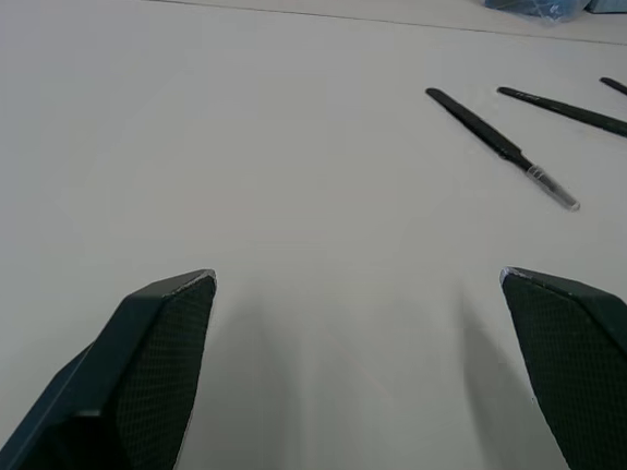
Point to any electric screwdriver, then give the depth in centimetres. Electric screwdriver not found.
